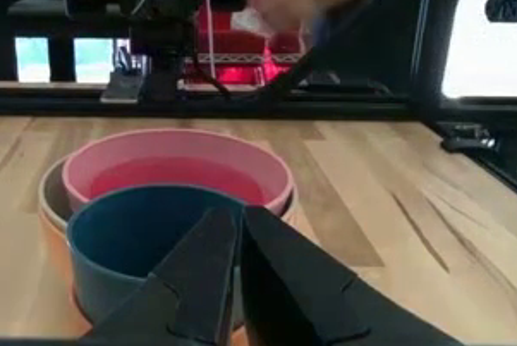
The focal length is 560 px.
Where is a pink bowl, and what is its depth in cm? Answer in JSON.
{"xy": [150, 155], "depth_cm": 43.7}
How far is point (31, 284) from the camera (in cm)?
39.7
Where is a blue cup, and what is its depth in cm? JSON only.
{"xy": [131, 224], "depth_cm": 25.2}
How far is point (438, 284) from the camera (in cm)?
40.4
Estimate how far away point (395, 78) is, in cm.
91.0
